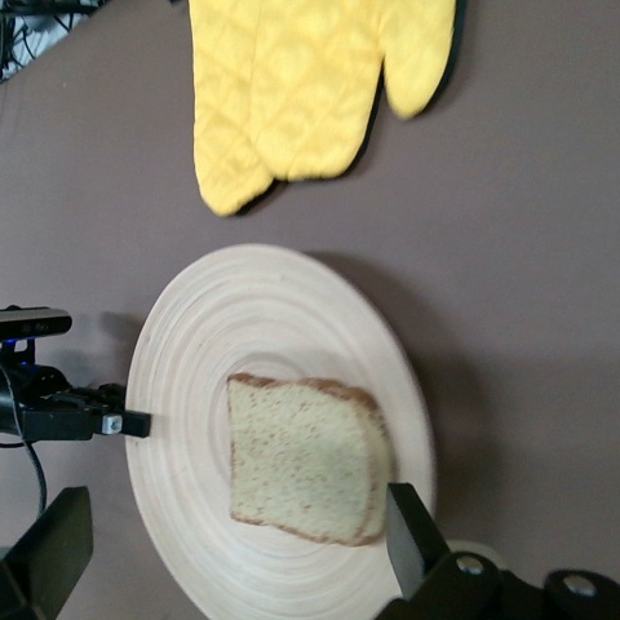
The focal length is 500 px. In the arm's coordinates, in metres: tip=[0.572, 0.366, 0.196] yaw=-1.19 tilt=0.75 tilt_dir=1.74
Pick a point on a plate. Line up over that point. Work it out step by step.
Plate: pixel (191, 386)
Spot straight below the gripper: (465, 410)
Gap right in the image: about -0.230 m
Gap up in the image: about 0.001 m
Image right, in the arm's axes = (cos(yaw), sin(yaw)) = (cos(-1.19), sin(-1.19)) = (0.372, -0.928)
Image up, in the arm's axes = (-sin(yaw), cos(yaw)) = (0.928, 0.372)
Move = gap right * image right + gap up * image up = -0.230 * (0.372, -0.928) + 0.001 * (0.928, 0.372) = (-0.085, 0.214) m
New position = tip + move = (0.572, 0.366) + (-0.085, 0.214) = (0.487, 0.580) m
Distance to move = sqrt((-0.085)^2 + 0.214^2) = 0.230 m
Lined up before moving (within 0.02 m)? 0.230 >= 0.02, so no
